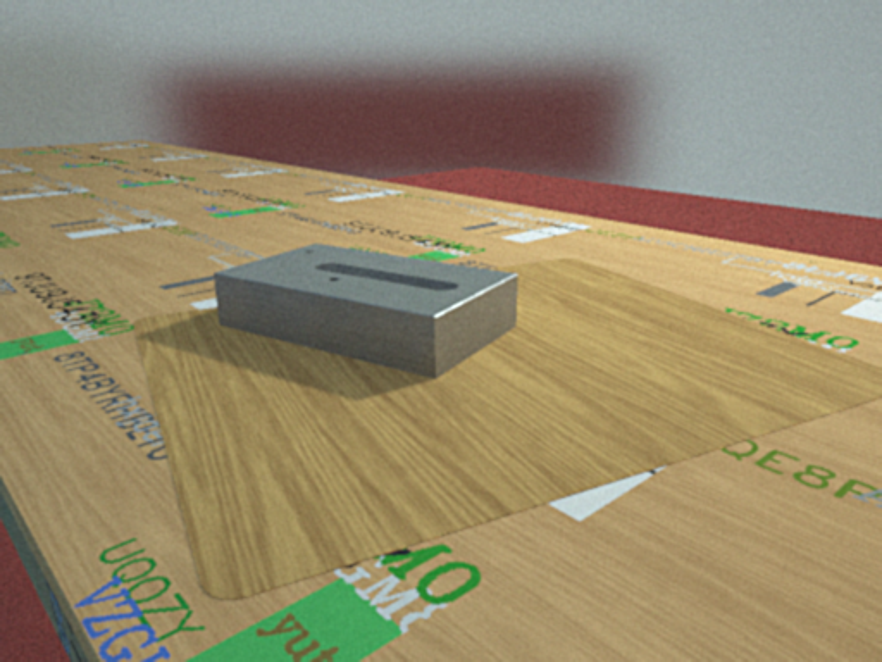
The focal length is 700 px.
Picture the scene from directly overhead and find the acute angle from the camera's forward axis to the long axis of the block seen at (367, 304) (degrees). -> 58 degrees
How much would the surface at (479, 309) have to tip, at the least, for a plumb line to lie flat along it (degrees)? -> 0 degrees
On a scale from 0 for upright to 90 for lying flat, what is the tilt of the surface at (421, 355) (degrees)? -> 0 degrees
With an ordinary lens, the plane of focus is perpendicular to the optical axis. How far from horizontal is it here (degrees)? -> 70 degrees
